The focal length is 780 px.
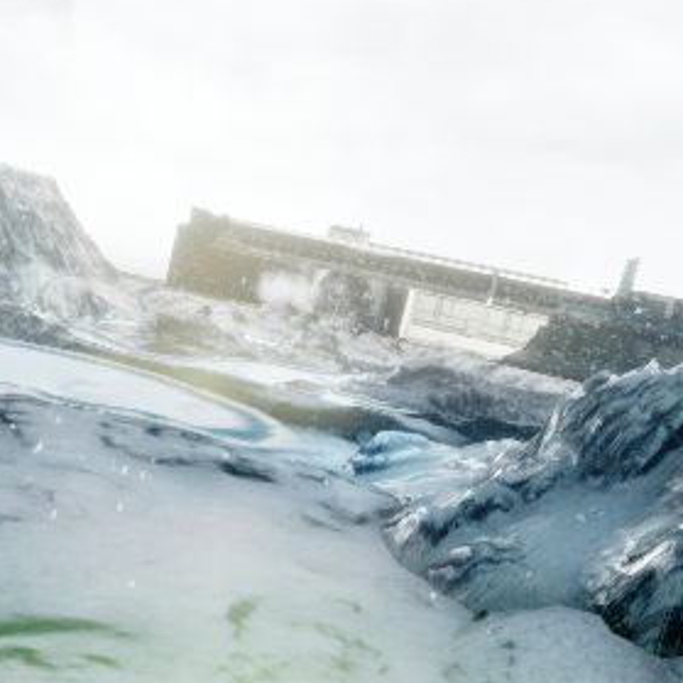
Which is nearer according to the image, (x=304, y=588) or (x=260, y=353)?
(x=304, y=588)

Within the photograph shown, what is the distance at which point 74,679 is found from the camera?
546 cm

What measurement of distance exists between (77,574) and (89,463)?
4.31 m

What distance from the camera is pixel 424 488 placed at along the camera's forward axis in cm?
1428

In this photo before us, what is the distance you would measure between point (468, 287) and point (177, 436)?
3881 cm

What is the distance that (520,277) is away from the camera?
153 feet

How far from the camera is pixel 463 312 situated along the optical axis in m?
44.0

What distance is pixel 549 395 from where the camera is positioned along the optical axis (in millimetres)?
28581

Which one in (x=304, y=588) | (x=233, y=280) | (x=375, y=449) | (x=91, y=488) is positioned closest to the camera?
(x=304, y=588)

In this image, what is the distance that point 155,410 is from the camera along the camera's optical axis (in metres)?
18.8

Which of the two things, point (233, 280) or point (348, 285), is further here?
point (348, 285)

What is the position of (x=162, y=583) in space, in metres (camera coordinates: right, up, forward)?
(-1.96, -2.67, 8.17)

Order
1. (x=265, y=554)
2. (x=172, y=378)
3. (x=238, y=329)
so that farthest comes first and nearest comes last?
(x=238, y=329) > (x=172, y=378) > (x=265, y=554)

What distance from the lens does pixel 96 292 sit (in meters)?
38.1

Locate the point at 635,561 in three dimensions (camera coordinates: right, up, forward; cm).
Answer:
(319, -248, 905)

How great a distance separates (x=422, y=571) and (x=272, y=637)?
3.85 metres

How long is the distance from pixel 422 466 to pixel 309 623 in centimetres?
819

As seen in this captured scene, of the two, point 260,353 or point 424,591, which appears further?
point 260,353

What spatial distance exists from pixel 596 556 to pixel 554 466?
2.15 m

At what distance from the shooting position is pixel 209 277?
151 ft

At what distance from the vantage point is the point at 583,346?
4317 cm

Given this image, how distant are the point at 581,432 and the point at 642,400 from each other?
900mm

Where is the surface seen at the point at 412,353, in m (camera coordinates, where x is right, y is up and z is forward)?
(3.47, -0.83, 42.54)
